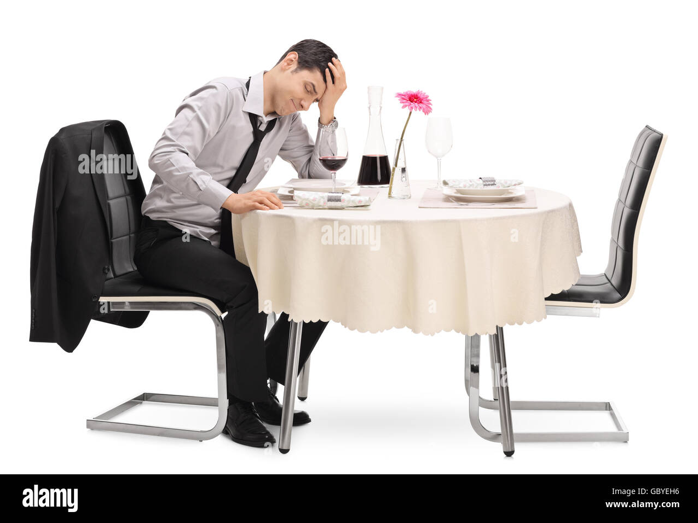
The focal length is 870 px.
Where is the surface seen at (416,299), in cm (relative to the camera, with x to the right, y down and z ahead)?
(26, 14, 328)

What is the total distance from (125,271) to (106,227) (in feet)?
0.89

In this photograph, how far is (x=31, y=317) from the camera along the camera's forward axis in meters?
3.77

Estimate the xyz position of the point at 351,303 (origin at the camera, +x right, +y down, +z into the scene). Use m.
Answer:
(0.01, 0.16, 3.30)

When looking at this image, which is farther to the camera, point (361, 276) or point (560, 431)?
point (560, 431)

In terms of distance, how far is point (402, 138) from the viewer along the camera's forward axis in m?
3.85

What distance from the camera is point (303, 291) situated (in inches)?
132

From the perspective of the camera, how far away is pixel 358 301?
328cm

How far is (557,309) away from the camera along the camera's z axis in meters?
3.80

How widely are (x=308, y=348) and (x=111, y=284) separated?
0.93 metres

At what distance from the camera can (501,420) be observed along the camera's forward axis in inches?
143

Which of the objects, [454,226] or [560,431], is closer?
[454,226]

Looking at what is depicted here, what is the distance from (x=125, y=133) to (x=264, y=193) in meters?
0.97

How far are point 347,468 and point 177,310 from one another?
993 mm

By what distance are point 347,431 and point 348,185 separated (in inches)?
46.8

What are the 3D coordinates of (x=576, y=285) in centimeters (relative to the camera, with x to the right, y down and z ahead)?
(104, 11, 395)

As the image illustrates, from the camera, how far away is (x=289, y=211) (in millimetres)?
3456

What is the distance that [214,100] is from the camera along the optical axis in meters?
3.85

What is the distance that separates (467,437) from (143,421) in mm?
1528

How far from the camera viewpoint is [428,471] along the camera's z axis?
3.51 metres
